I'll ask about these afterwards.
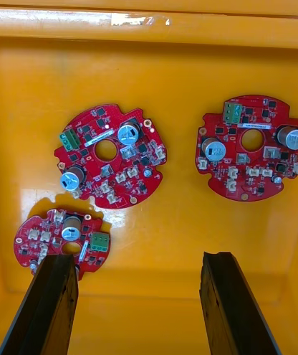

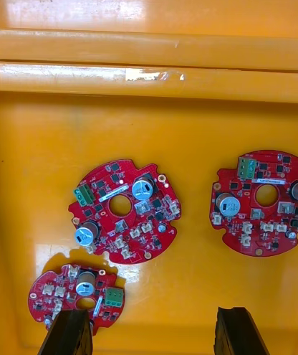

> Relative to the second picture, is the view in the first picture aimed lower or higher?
Lower.
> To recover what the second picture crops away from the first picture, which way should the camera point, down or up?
Down.
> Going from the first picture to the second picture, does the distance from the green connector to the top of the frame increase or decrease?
Increase.
